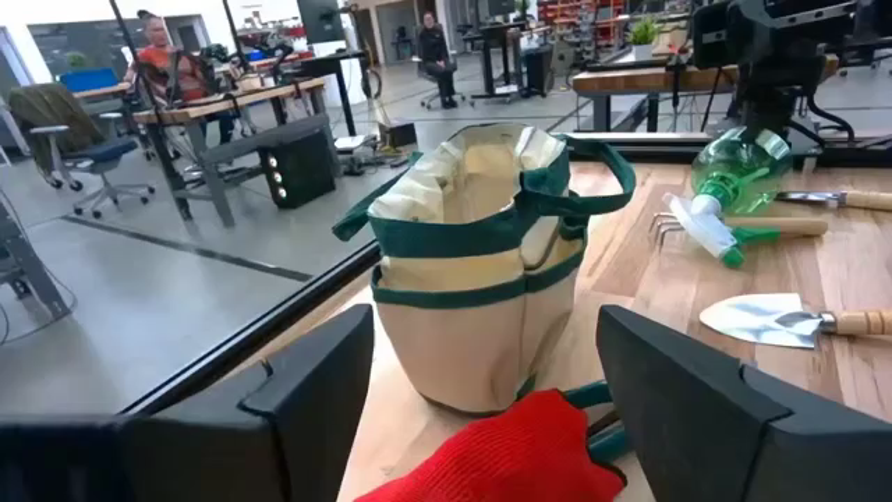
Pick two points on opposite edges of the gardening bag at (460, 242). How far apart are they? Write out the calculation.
Real size: about 14.7 cm
Opposite edges: (374, 199), (573, 300)
Size in the image = sqrt((573 - 374)^2 + (300 - 199)^2) = 223 px
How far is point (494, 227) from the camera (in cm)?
23.5
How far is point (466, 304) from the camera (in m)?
0.243
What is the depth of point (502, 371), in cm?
27.1
